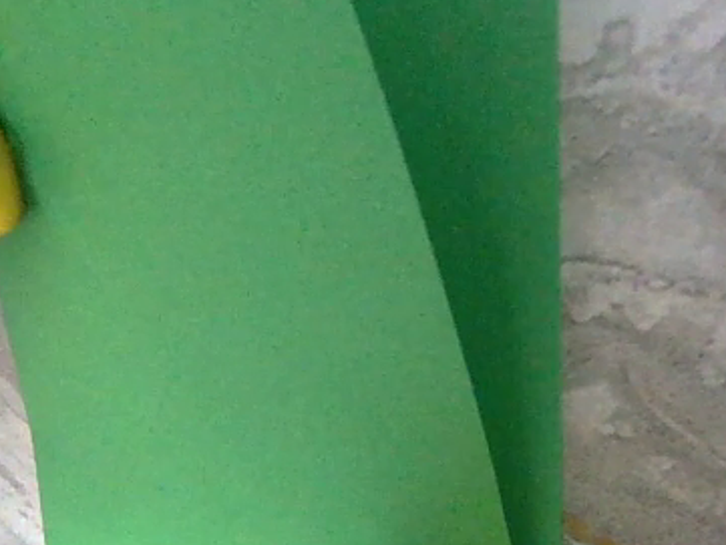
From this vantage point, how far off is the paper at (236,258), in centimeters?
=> 9 cm
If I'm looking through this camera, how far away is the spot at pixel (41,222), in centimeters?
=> 11 cm
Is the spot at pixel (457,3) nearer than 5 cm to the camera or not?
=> no
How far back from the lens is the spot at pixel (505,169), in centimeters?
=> 7 cm
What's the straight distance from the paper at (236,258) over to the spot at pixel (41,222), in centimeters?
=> 4 cm
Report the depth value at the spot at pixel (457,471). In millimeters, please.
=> 78 mm
